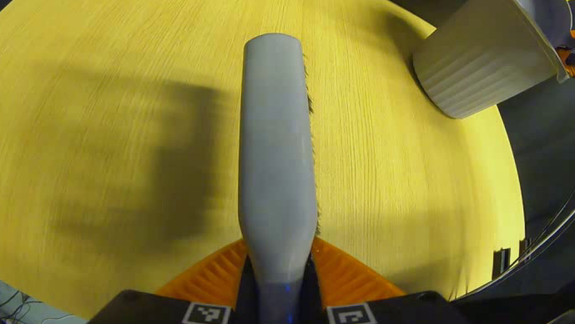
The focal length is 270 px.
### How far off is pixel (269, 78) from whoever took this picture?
I'd estimate 12.9 cm.

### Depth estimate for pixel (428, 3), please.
49.9 cm, roughly.

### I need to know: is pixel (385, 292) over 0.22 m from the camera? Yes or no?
No.

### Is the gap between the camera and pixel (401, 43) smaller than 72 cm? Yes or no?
Yes.

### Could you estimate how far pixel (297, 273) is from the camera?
Its depth is about 11.0 cm.

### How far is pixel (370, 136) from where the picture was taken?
32.9 cm from the camera.

